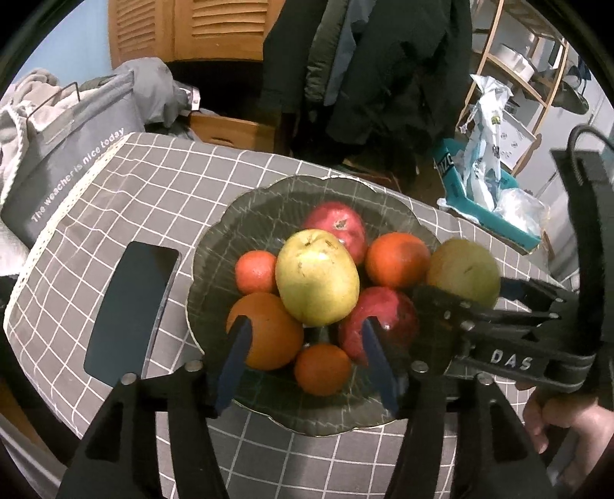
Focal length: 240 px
Seen from the camera, point (311, 183) lies at a depth of 25.9 cm.
From the lens, point (488, 328) is about 8.1 cm away.
Comparing how far point (309, 446) and point (241, 112) are from the camera, the nearer is point (309, 446).
